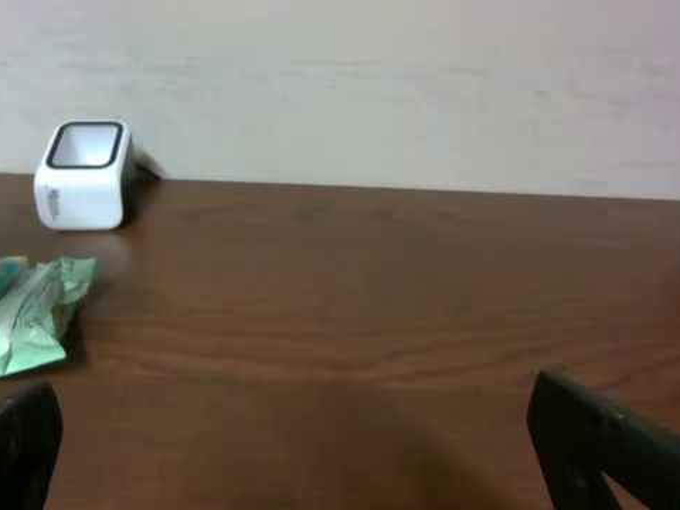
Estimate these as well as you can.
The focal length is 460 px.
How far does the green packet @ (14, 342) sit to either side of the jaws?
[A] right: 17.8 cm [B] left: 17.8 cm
B
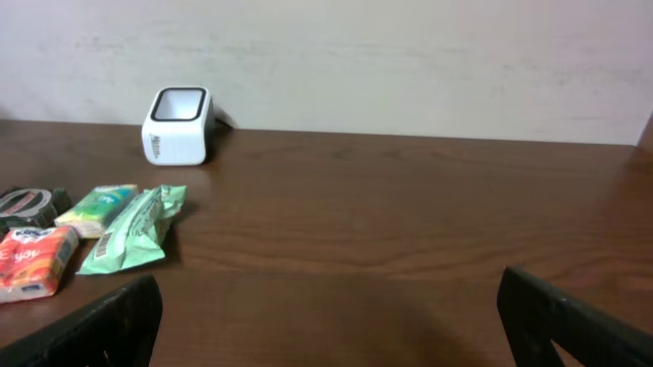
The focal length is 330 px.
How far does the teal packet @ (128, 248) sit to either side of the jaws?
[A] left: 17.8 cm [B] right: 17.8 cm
A
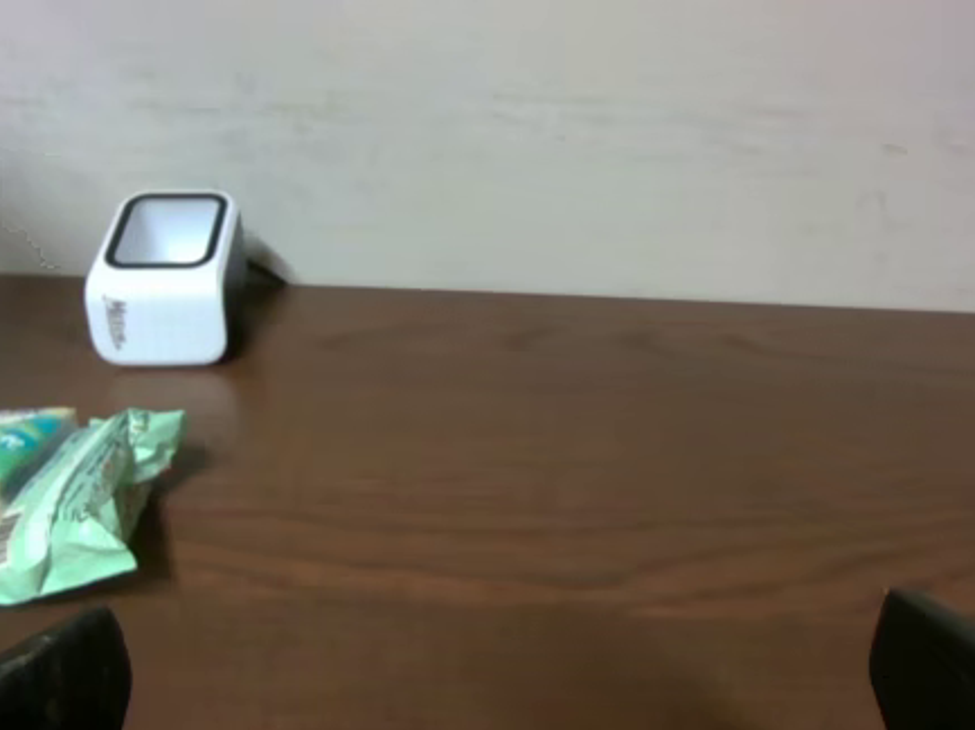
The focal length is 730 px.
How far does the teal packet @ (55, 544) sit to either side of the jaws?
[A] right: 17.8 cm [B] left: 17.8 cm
B
